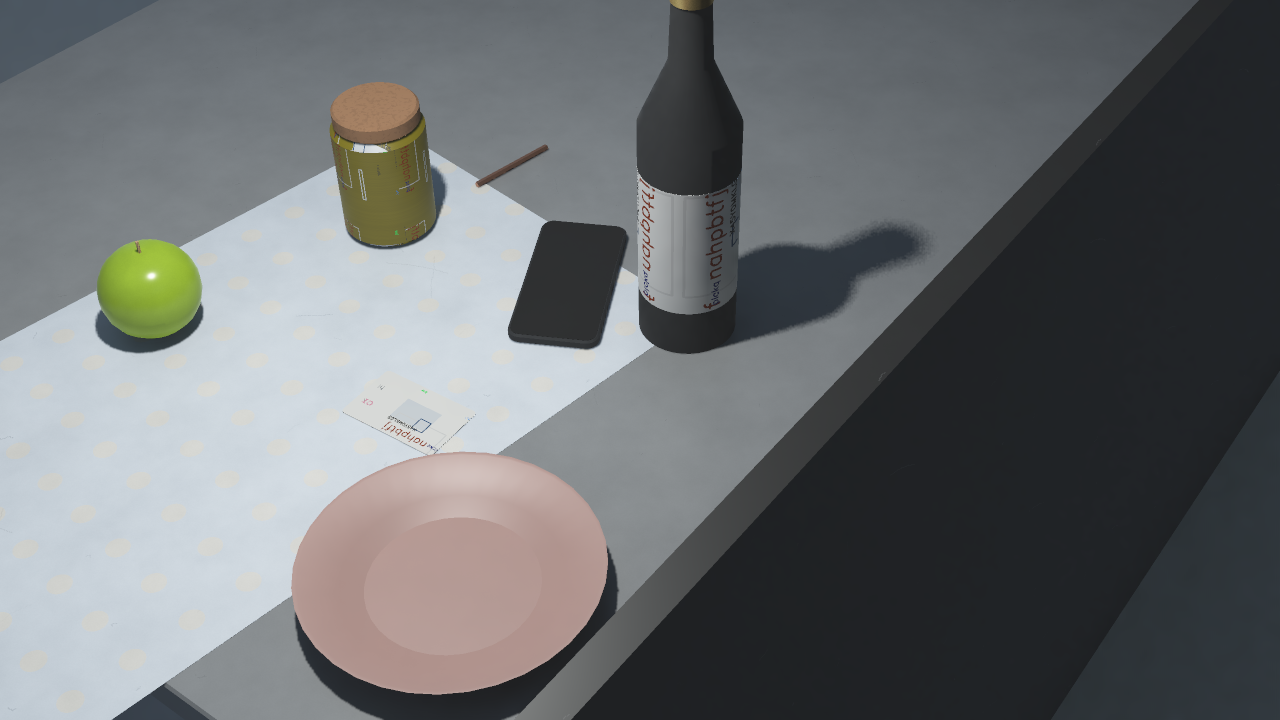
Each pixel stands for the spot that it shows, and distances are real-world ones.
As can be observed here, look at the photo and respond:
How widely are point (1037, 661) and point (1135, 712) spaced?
303mm

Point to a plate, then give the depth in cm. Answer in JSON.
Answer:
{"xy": [449, 573], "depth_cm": 105.4}

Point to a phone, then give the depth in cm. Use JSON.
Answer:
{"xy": [568, 285], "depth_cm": 126.9}

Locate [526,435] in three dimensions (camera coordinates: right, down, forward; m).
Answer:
(-0.083, 0.055, 1.155)

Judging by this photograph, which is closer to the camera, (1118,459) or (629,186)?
(629,186)

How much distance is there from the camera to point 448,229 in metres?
1.339

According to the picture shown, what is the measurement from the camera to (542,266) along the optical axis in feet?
4.224

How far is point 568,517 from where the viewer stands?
1072 mm

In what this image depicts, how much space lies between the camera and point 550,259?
1294 mm

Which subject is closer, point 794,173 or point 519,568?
point 519,568

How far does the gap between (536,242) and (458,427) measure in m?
0.217

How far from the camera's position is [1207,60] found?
114.9 cm

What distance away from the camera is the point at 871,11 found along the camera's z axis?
160.1cm

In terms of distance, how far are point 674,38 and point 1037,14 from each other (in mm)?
661

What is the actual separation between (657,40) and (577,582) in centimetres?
70.4

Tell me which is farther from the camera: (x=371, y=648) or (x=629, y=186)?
(x=629, y=186)

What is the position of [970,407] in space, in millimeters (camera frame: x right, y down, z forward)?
(210, 30, 1006)

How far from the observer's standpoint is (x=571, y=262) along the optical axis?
129.1 cm

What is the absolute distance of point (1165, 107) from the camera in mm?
1104
